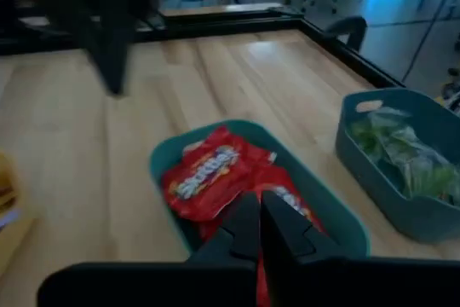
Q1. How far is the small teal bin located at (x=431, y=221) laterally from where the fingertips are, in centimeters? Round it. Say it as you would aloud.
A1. fifteen centimetres right

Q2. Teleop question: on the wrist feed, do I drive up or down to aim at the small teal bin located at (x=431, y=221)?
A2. down

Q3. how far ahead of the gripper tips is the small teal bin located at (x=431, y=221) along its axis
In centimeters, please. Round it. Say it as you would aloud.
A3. eight centimetres

